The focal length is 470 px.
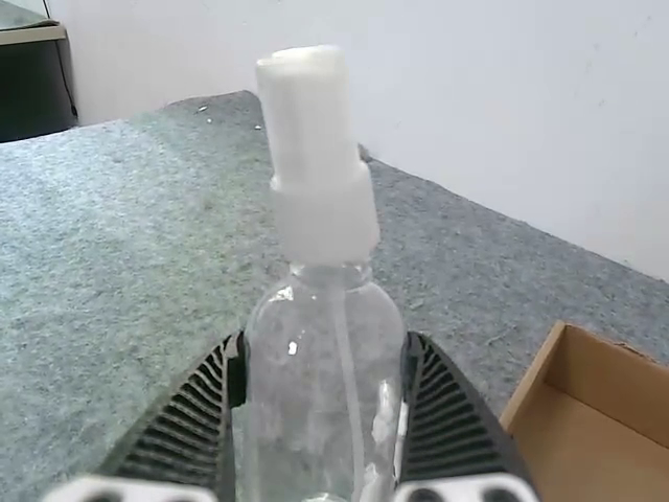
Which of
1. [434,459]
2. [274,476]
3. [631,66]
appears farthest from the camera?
[631,66]

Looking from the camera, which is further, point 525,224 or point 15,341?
point 525,224

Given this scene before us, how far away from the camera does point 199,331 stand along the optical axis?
0.33 meters

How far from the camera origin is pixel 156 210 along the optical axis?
0.43 m

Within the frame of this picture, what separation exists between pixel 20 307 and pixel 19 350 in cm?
4.2

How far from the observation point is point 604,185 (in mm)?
431

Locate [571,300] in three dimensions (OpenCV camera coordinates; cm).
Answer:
(19.3, 4.1, 40.1)

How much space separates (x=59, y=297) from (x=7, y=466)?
13.2 centimetres

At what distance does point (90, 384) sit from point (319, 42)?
0.47 meters

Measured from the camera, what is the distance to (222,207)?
45.3cm

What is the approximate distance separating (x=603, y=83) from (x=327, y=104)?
39.2cm

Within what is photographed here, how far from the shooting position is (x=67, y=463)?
242mm

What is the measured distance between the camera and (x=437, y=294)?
389 millimetres

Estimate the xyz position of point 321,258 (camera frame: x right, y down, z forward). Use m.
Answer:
(-0.005, 0.002, 0.106)

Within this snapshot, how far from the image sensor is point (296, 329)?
0.12 m

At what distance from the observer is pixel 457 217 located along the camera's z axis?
1.621 feet

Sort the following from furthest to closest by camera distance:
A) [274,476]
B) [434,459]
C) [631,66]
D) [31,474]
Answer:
[631,66], [31,474], [274,476], [434,459]

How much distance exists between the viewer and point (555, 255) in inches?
17.82

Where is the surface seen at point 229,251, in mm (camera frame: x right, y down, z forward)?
(-97, 0, 399)

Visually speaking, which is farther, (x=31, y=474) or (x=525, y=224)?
(x=525, y=224)

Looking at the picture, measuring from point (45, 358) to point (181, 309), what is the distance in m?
0.09

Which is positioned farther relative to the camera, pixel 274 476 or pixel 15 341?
pixel 15 341

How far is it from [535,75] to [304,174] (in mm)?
404
